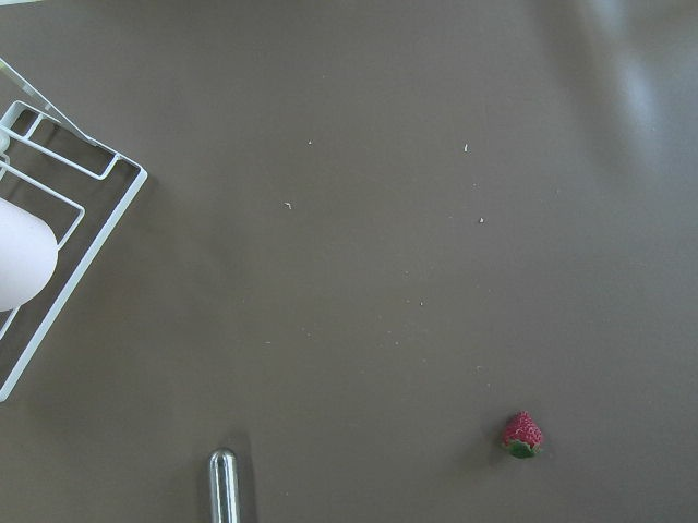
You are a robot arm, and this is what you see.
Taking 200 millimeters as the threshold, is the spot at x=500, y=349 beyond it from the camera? Yes
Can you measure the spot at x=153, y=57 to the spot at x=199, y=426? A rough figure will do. Around 337 millimeters
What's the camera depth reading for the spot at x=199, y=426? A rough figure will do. Around 421 millimeters
